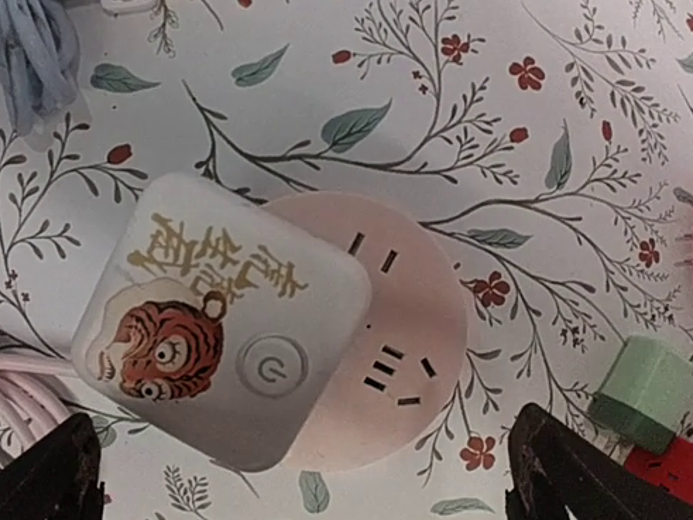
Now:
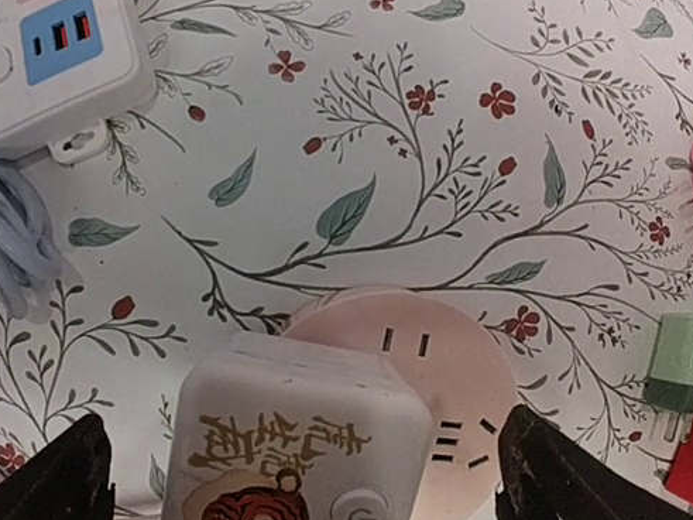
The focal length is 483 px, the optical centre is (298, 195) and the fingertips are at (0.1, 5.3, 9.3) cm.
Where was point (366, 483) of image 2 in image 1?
[288, 333]
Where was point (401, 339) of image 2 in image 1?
[369, 248]
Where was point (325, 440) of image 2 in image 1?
[262, 273]
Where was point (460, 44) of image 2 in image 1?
[506, 12]
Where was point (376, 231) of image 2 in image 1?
[377, 151]
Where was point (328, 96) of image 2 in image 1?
[368, 18]
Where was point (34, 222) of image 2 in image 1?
[64, 54]
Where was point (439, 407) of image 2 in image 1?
[386, 331]
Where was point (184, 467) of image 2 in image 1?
[121, 262]
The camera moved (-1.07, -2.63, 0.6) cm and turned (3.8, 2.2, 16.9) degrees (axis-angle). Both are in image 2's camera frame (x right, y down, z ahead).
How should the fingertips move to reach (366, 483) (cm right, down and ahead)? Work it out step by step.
Same point in image 1: (288, 333)
Lens distortion: too large to triangulate
Depth by eye ≈ 9.0 cm
Right of the camera ≈ 1.5 cm
Down from the camera ≈ 6.2 cm
Offset = (right, down, depth) - fingertips = (1.5, 6.2, 9.0) - (0.1, 5.3, 9.3) = (1.4, 0.9, -0.3) cm
Would closing now pinch that exact spot? yes
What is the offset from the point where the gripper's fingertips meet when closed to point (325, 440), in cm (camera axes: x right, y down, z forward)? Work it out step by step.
Same point in image 1: (262, 273)
Lens distortion: too large to triangulate
Depth by eye ≈ 9.2 cm
Right of the camera ≈ 0.6 cm
Down from the camera ≈ 5.1 cm
Offset = (right, down, depth) - fingertips = (0.6, 5.1, 9.2) - (0.1, 5.3, 9.3) = (0.5, -0.2, -0.1) cm
Would closing now pinch that exact spot? yes
